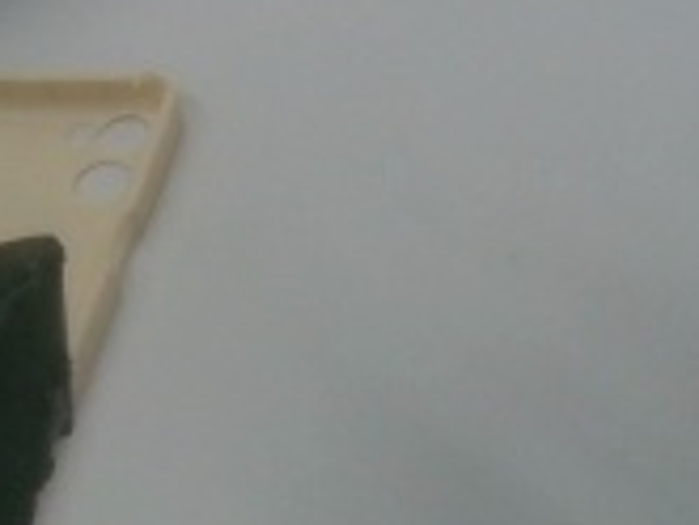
I want to know how far the surface at <184, 349> is from the camera. Give it in inches. Answer: 9.4
Let me know the depth of the surface at <497, 44>. Give it in inches. Answer: 12.0
What's the camera depth reading for the surface at <510, 323>, in inches? Answer: 9.2
Along the viewing direction, how far away is the surface at <171, 150>, in inches? Answer: 11.2
What's the distance from my viewpoint to the surface at <141, 264>, in inches? Answer: 10.1
Give me the depth of the surface at <671, 319>. Give it in inches. Answer: 9.0
Q: distance between the surface at <671, 319> and the surface at <171, 150>, in inches? Answer: 6.0
depth of the surface at <357, 209>
Give it in inches. Answer: 10.3
